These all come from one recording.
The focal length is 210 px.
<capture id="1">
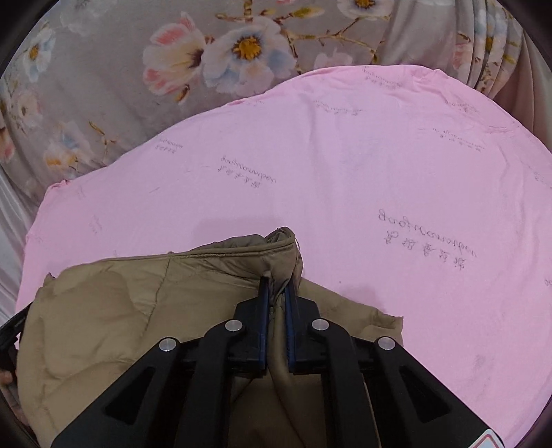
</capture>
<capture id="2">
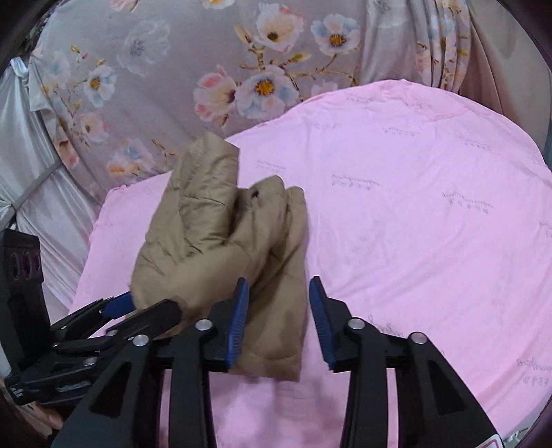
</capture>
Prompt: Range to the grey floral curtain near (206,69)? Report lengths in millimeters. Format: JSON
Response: {"estimate_mm": 518}

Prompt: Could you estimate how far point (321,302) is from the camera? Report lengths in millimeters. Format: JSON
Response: {"estimate_mm": 94}

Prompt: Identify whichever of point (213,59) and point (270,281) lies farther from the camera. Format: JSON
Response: {"estimate": "point (213,59)"}

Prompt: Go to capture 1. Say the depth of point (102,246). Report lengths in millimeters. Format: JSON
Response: {"estimate_mm": 272}

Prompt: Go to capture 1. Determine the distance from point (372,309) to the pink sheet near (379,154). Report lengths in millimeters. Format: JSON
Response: {"estimate_mm": 190}

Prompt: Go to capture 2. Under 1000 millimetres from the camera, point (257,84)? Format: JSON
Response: {"estimate": true}

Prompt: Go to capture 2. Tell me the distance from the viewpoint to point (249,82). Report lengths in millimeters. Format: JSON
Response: {"estimate_mm": 589}

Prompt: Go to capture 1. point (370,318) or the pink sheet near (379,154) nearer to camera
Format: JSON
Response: {"estimate": "point (370,318)"}

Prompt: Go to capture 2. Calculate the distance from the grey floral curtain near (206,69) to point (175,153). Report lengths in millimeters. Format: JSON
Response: {"estimate_mm": 374}

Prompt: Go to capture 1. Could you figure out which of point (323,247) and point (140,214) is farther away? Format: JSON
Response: {"estimate": "point (140,214)"}

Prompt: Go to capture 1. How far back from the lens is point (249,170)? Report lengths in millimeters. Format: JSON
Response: {"estimate_mm": 267}

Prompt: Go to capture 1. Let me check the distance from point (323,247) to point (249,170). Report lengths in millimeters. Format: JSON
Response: {"estimate_mm": 152}

